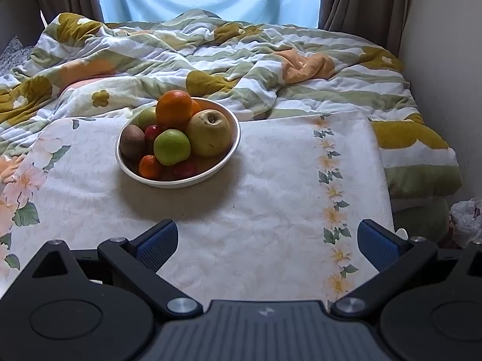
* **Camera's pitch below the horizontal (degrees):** 51 degrees
